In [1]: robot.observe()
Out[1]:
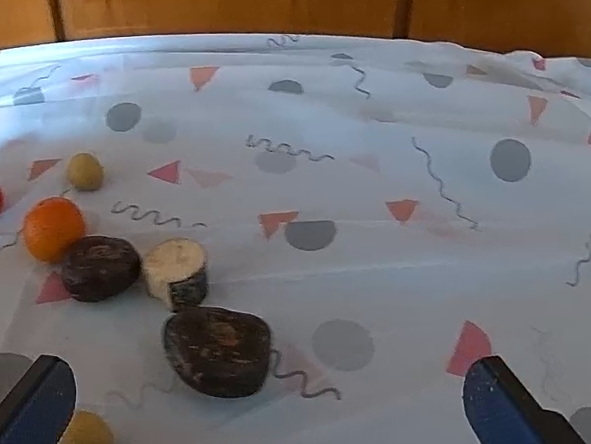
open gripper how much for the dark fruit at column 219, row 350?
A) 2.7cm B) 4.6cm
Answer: B
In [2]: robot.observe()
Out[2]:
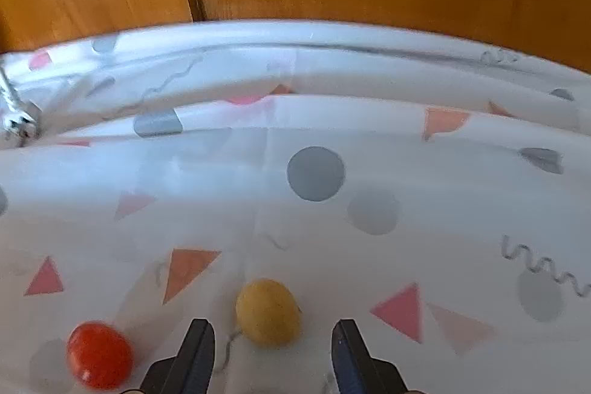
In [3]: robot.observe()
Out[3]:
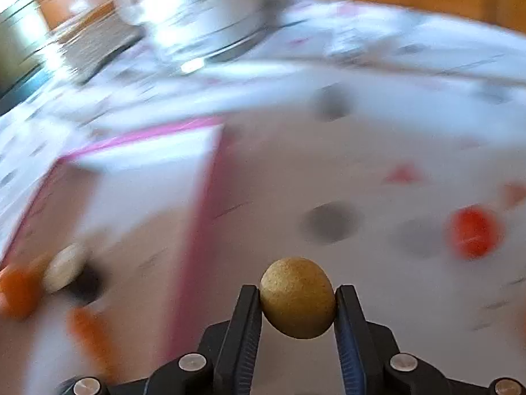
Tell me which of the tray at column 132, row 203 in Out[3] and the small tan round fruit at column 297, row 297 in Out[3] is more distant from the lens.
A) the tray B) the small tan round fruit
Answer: A
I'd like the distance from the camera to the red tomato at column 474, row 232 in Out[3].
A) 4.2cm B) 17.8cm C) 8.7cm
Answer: B
